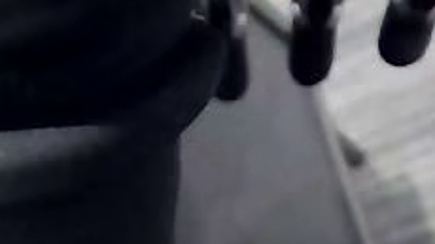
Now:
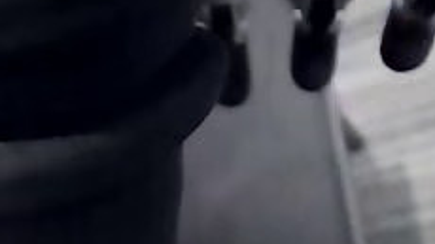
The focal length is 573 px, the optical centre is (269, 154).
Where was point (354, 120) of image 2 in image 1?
[352, 135]
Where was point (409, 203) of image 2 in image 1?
[418, 211]
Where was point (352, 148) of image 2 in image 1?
[354, 163]
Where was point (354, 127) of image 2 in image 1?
[353, 143]
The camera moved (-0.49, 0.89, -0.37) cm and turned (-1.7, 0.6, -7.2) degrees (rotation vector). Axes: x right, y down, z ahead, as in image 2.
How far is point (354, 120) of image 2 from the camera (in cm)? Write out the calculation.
Match in image 1: (352, 135)
Lens distortion: small
Corrected for the turn = (352, 135) rotated by (1.7, -0.6, 7.2) degrees = (349, 128)
Shift in y = 128 − 120 = 8 px, too small to triangulate
Depth by eye ≈ 67.0 cm
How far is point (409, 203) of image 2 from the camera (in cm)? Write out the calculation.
Match in image 1: (418, 211)
Lens distortion: small
Corrected for the turn = (418, 211) rotated by (1.7, -0.6, 7.2) degrees = (404, 212)
Shift in y = 212 − 203 = 9 px, too small to triangulate
Depth by eye ≈ 62.6 cm
